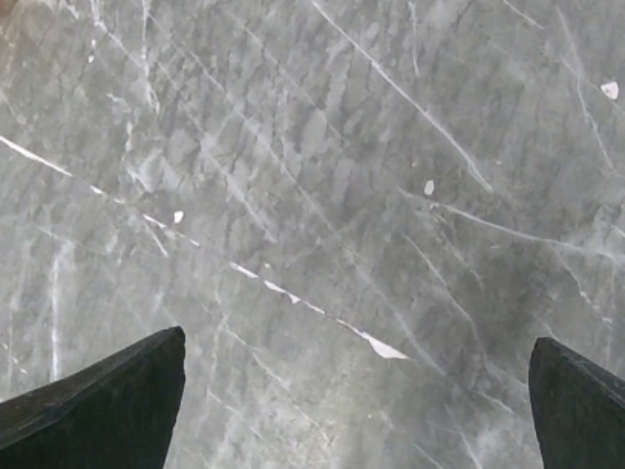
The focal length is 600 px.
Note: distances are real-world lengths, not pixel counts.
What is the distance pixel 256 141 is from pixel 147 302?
10.9cm

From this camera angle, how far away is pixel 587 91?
30.3 centimetres

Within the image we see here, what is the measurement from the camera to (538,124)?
306mm

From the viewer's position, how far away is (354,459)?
29.4 centimetres

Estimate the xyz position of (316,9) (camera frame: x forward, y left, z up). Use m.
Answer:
(0.357, -0.003, 0.129)

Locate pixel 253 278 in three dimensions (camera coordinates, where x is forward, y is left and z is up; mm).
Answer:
(331, 31, -24)

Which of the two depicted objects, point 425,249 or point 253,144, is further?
point 253,144

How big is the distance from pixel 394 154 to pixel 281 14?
11.2 cm

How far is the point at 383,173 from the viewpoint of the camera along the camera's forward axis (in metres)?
0.323

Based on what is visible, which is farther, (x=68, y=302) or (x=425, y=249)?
(x=68, y=302)

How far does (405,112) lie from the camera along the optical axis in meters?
0.328

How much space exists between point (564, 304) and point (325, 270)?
4.87 inches

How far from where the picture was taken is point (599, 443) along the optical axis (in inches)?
3.67

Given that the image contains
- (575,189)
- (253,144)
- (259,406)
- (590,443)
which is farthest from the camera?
(253,144)

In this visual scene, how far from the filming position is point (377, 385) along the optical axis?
29.9 cm

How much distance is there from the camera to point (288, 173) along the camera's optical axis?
0.339 m

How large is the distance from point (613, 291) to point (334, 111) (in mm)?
176

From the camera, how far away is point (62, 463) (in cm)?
9.4

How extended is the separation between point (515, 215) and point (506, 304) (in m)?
0.046

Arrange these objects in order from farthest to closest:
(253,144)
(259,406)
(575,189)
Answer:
(253,144) > (259,406) > (575,189)

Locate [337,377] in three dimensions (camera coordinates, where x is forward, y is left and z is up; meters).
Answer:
(0.306, -0.013, -0.074)

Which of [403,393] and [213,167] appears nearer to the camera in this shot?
[403,393]

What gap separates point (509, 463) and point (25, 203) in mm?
315
